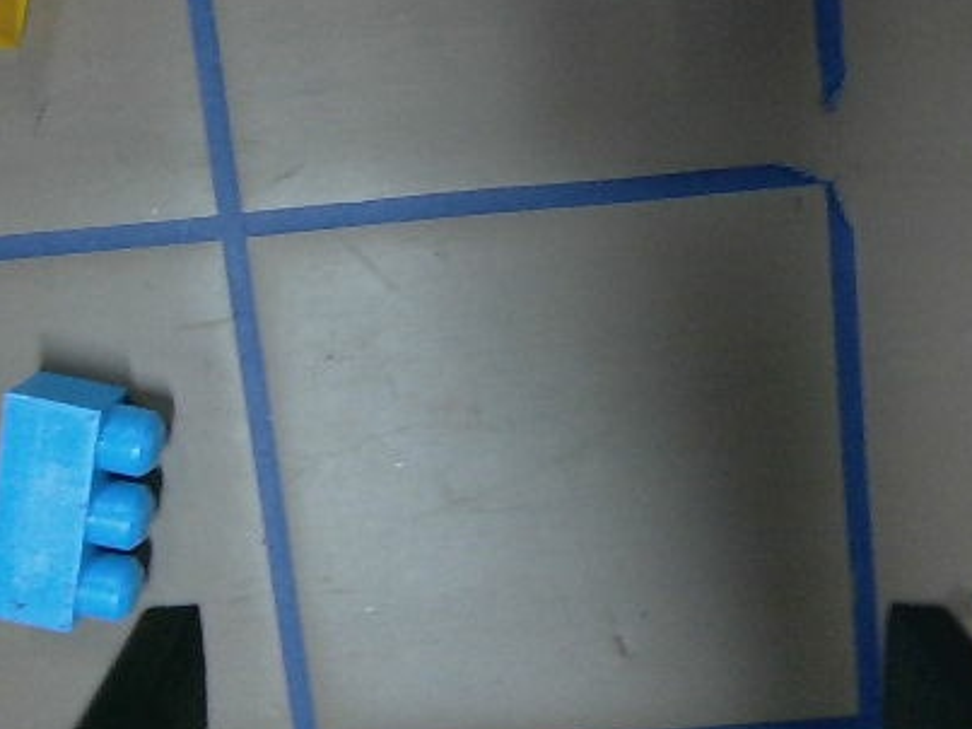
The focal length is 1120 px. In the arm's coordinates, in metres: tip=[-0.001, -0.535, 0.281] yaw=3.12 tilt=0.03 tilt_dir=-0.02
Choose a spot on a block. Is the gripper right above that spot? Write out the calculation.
Block: pixel (68, 520)
Going straight down, the gripper lands at: (520, 281)
Error right in the picture ~ -0.178 m
Error up in the picture ~ -0.088 m
Picture right, in the arm's axes = (cos(yaw), sin(yaw)) = (cos(3.12), sin(3.12)) = (-1.000, 0.022)
Picture up, in the arm's axes = (-sin(yaw), cos(yaw)) = (-0.022, -1.000)
Move = error right * picture right + error up * picture up = -0.178 * (-1.000, 0.022) + (-0.088) * (-0.022, -1.000) = (0.180, 0.084) m
Goal = tip + move = (-0.001, -0.535) + (0.180, 0.084) = (0.179, -0.451) m
Length of the move = sqrt(0.180**2 + 0.084**2) = 0.199 m
Lined up (within 0.02 m)? 0.199 >= 0.02, so no
